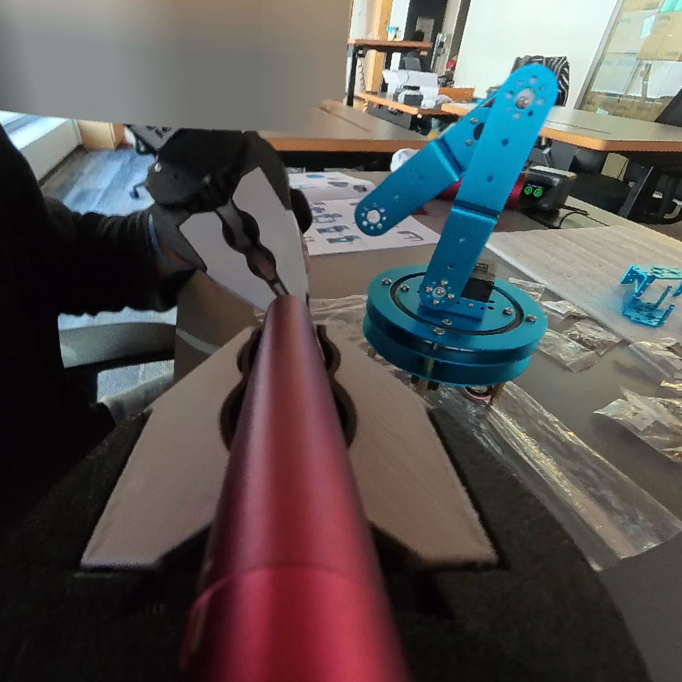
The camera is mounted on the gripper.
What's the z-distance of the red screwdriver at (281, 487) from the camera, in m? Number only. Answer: 0.06
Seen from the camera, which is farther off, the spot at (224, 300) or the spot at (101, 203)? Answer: spot at (101, 203)
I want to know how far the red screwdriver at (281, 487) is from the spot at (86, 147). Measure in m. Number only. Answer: 5.51
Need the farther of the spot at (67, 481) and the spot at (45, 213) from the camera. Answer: spot at (45, 213)
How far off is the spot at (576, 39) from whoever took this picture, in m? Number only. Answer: 5.00
